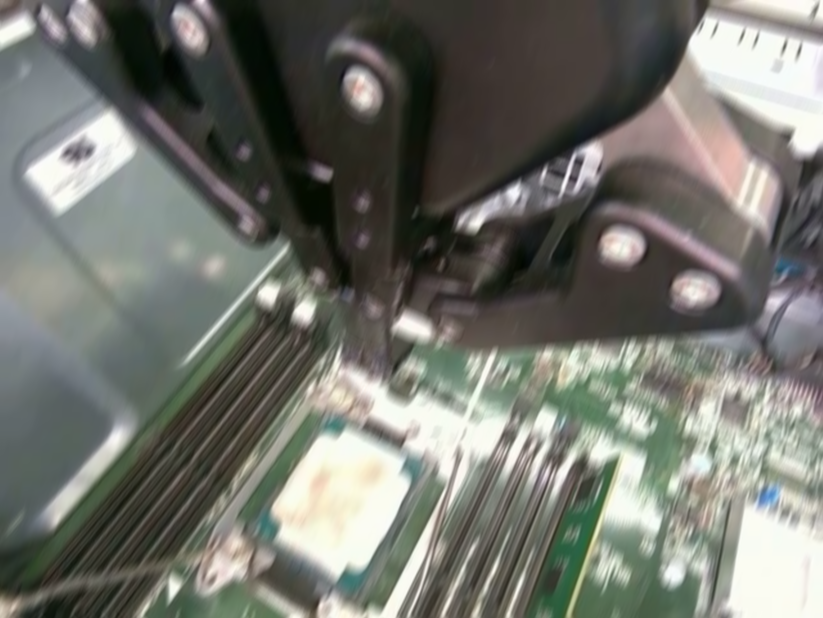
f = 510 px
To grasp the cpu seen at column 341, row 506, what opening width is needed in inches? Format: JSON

{"answer_in": 1.7}

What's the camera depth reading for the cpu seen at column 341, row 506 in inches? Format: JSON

{"answer_in": 7.5}

